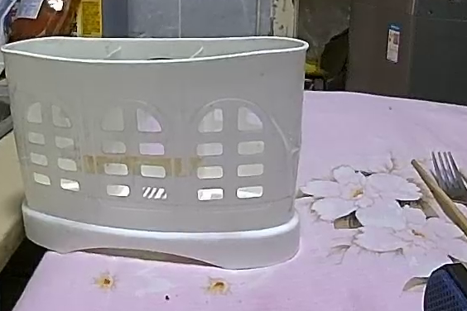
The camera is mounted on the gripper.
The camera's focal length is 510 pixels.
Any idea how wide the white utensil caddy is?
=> 17.7 centimeters.
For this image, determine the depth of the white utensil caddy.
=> 28.1 centimeters.
